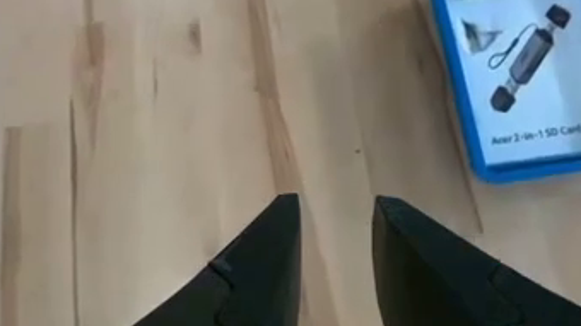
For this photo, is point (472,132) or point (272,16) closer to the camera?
point (472,132)
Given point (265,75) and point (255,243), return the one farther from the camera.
point (265,75)
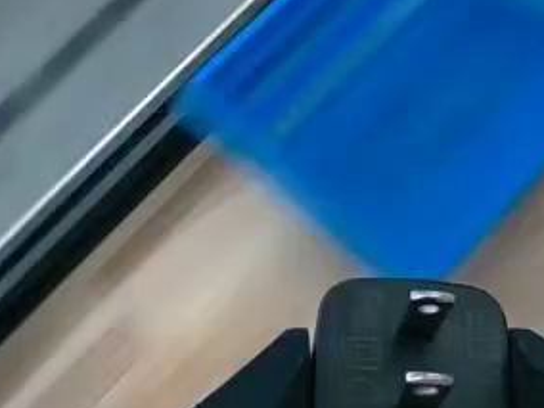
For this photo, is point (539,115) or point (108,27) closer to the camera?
point (539,115)
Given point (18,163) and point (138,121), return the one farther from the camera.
point (18,163)
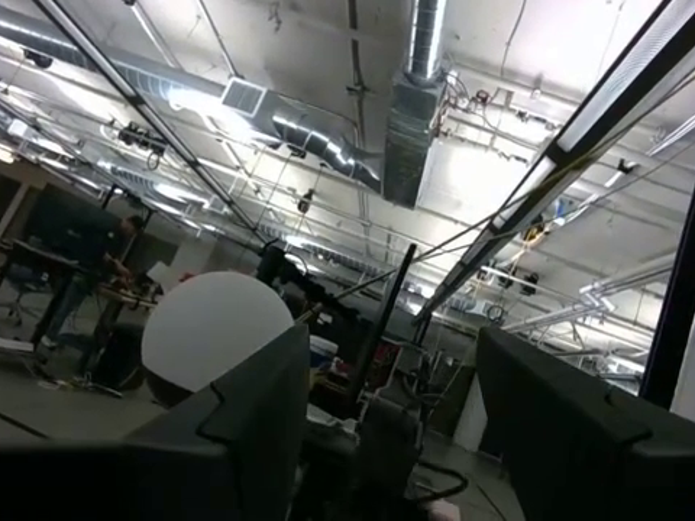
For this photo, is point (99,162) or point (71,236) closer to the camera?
point (71,236)
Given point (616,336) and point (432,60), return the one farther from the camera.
point (616,336)
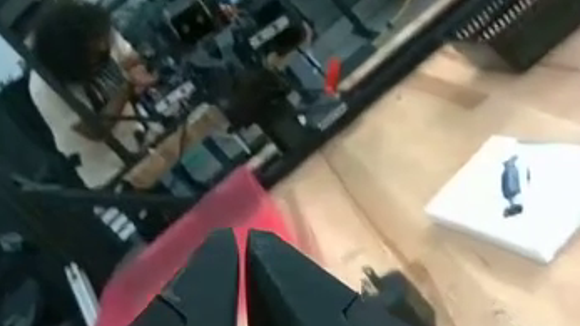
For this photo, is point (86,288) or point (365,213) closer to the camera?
point (365,213)
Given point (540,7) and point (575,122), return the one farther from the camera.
point (540,7)
